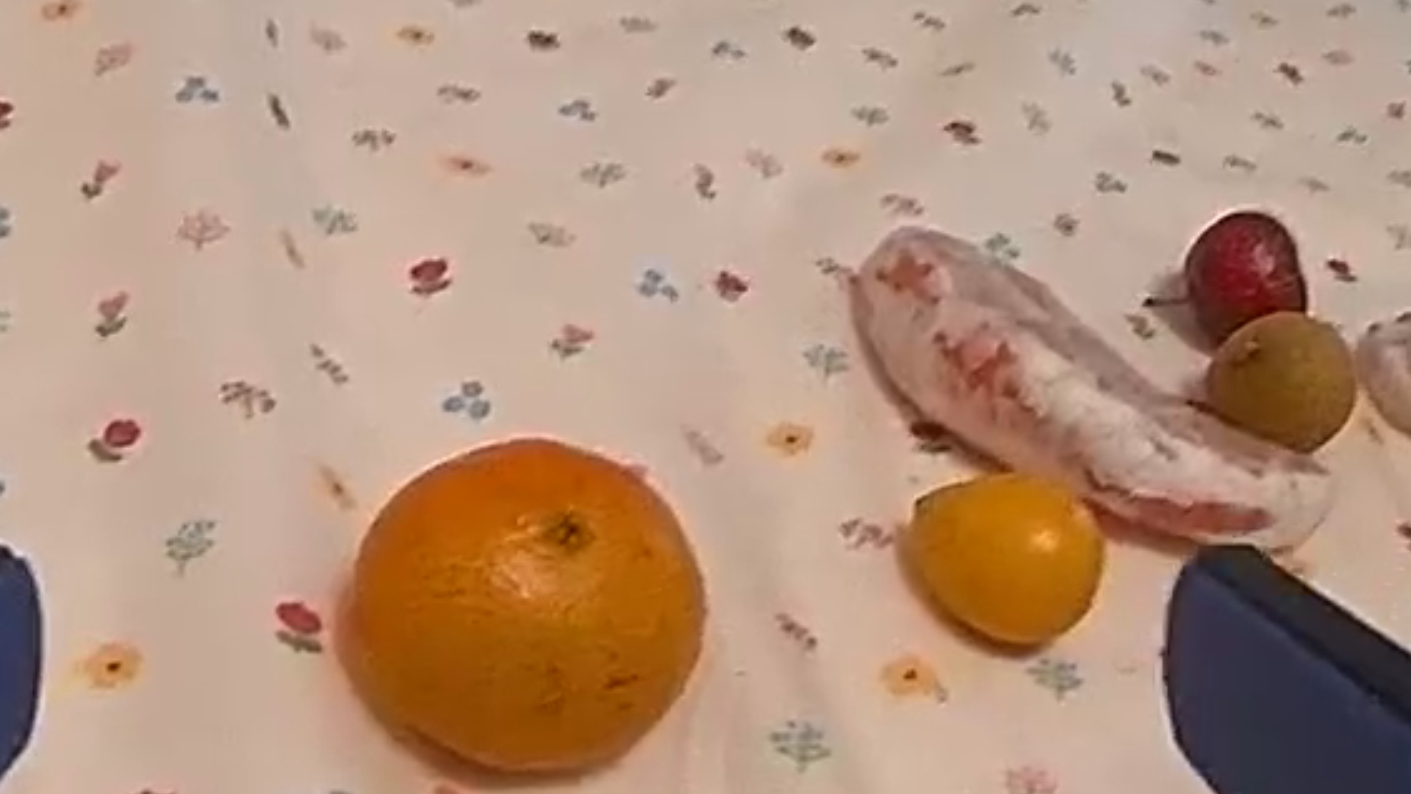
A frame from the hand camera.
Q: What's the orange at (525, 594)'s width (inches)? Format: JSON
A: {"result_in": 1.7}
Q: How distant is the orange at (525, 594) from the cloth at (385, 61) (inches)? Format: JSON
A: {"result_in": 6.6}
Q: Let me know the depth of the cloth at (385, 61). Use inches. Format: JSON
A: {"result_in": 14.2}
